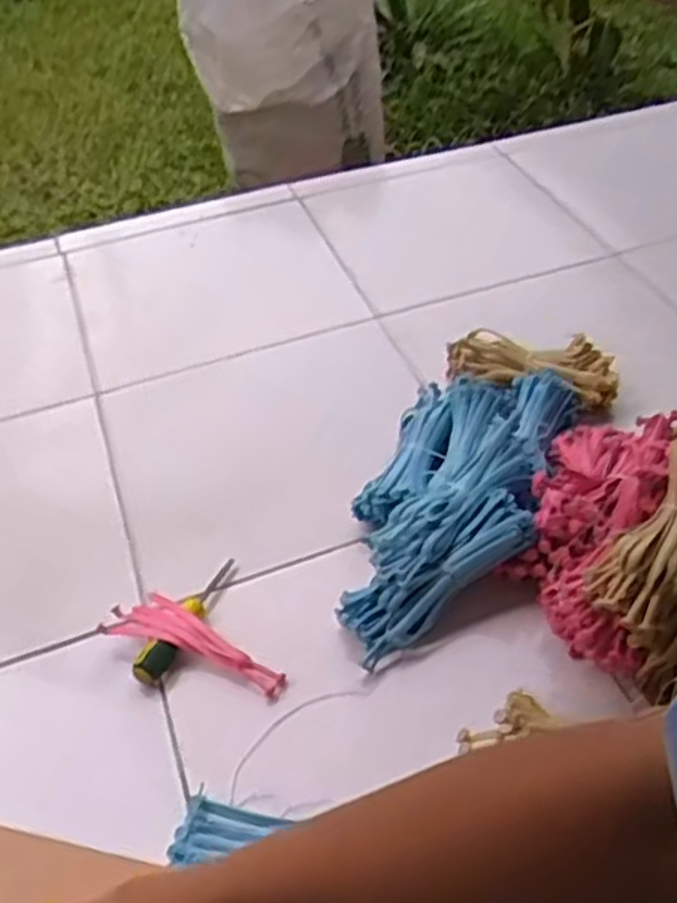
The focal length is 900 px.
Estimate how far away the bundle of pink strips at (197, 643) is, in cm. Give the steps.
Opposite edges: (112, 611), (286, 680)
Real size ≈ 18.6 cm
Size in pixels = √((286 - 112)² + (680 - 611)²) = 187 px
Distance from the camera = focal length · real size / size in pixels = 900 · 18.6 / 187 = 89.5 cm
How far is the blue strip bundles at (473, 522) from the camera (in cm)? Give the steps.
Opposite edges: (529, 373), (371, 670)
Real size ≈ 37.0 cm
Size in pixels = √((529 - 371)² + (670 - 373)²) = 336 px
Distance from the camera = focal length · real size / size in pixels = 900 · 37.0 / 336 = 99.1 cm
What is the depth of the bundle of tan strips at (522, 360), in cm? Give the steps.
Opposite edges: (447, 344), (618, 386)
Real size ≈ 22.3 cm
Size in pixels = √((618 - 447)² + (386 - 344)²) = 176 px
Distance from the camera = focal length · real size / size in pixels = 900 · 22.3 / 176 = 114.0 cm
